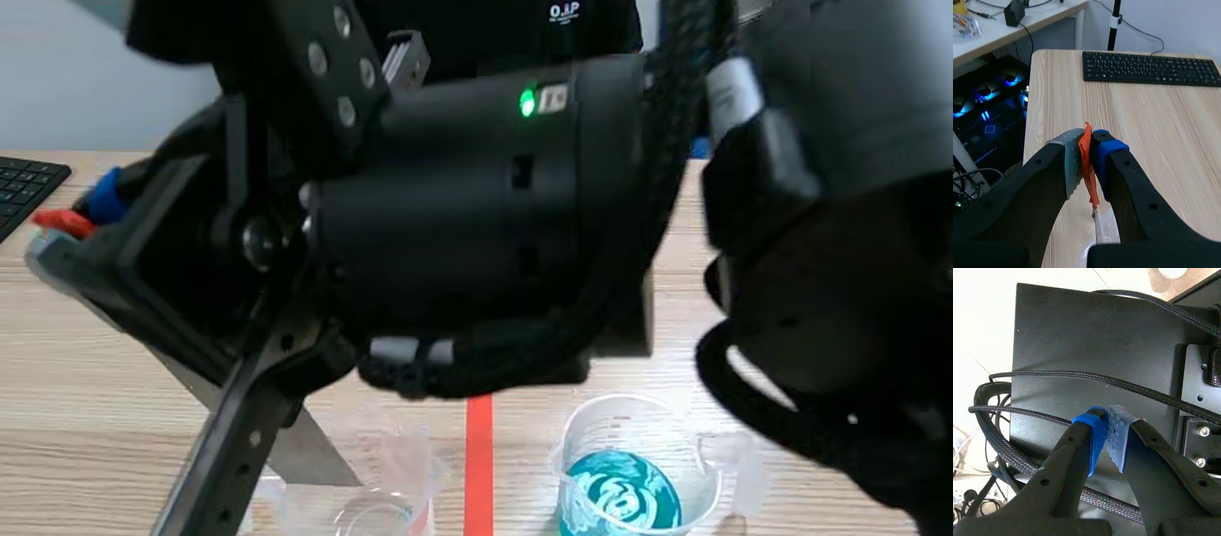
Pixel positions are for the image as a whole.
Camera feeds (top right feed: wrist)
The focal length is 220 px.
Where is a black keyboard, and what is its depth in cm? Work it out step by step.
Position in the image: (1151, 69)
Edge pixels: (1082, 66), (1218, 72)
Apparent size = √((1218 - 1082)² + (72 - 66)²) = 136 px
Actual size ≈ 40.6 cm
Depth = focal length × actual size / apparent size = 220 × 40.6 / 136 = 65.7 cm
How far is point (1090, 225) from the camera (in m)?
0.36
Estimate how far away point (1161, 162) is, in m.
0.45
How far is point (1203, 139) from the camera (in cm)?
50.4
